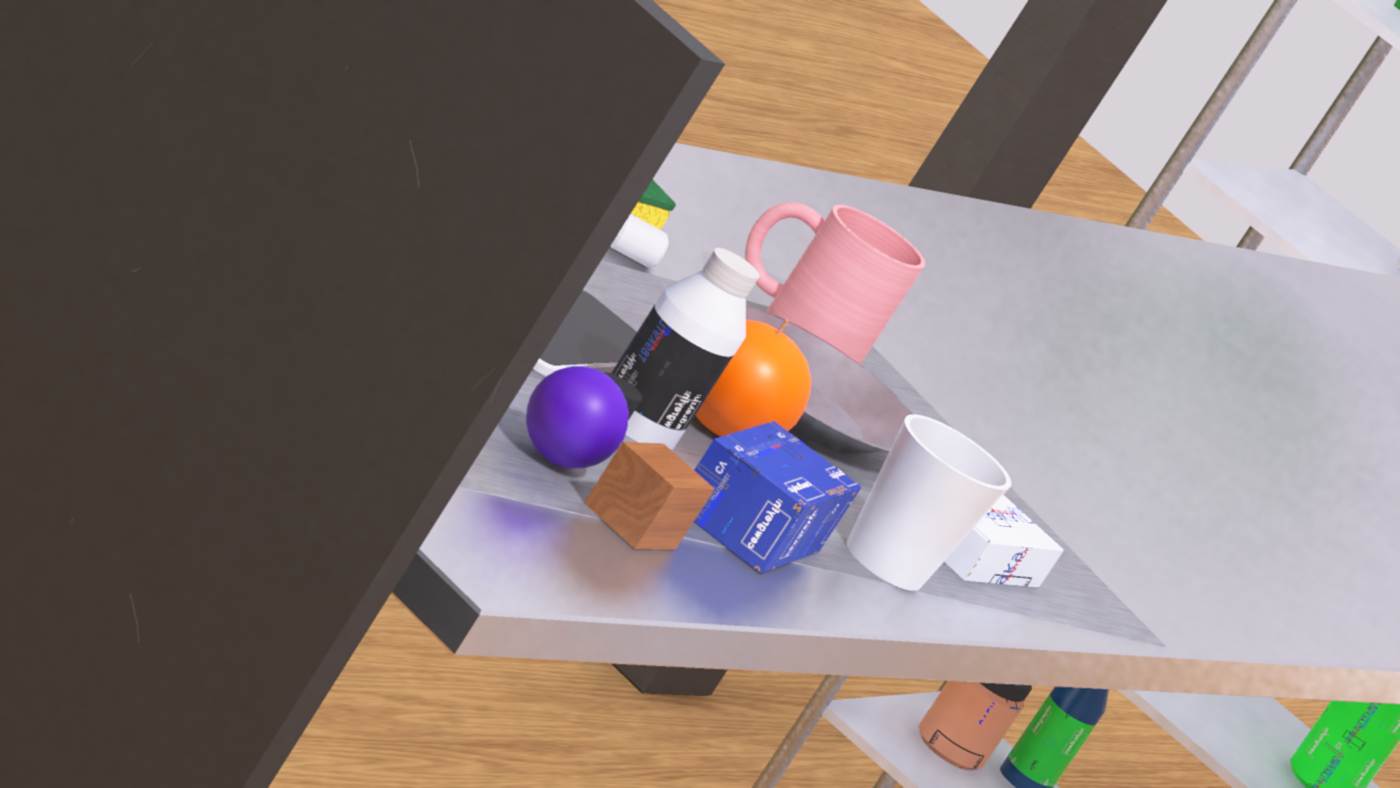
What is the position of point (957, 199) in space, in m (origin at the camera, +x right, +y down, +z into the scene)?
(0.187, -0.141, 4.062)

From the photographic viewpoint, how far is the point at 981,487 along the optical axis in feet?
10.501

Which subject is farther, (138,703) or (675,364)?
(675,364)

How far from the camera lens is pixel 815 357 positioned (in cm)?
347.4

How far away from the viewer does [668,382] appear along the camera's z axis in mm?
3184

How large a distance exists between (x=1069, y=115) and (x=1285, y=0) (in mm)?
503

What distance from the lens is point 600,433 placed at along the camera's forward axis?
3058mm

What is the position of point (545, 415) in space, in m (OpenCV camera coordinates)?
(-0.085, 0.012, 3.059)

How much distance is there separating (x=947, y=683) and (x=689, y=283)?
1933 millimetres

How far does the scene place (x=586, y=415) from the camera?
3054 millimetres

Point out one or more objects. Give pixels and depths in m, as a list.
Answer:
- cup (924, 502): 3.205 m
- block (649, 495): 3.035 m

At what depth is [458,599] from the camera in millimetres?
2844

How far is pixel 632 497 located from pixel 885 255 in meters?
0.482

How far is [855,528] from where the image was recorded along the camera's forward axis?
10.631ft

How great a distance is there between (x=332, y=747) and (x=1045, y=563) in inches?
64.04

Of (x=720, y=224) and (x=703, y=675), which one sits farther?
(x=703, y=675)

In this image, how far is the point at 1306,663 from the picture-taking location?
11.658 feet

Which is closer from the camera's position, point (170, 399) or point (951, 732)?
point (170, 399)
